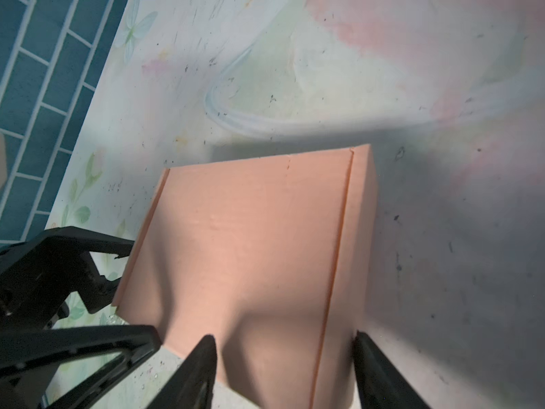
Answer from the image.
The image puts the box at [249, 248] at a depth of 11.3 centimeters.
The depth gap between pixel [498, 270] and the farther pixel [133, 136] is 21.5 centimeters.
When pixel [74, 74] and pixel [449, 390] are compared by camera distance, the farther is pixel [74, 74].
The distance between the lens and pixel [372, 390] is 7.1 centimeters.
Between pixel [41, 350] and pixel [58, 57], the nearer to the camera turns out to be pixel [41, 350].
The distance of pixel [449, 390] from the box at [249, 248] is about 11.8 centimeters.
